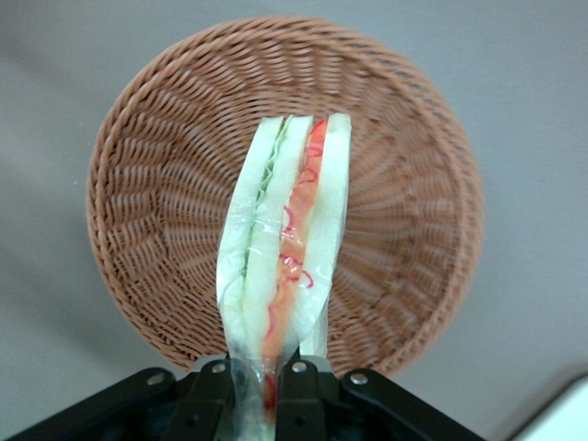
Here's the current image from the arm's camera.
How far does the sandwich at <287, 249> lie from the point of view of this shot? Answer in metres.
around 0.144 m
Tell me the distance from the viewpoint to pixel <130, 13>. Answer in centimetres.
around 28.2 cm
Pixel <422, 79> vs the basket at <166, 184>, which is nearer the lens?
pixel <422, 79>
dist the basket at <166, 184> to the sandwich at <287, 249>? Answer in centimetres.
around 19.9 cm
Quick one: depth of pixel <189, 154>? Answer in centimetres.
around 29.6 cm
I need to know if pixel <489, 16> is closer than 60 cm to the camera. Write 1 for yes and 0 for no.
1
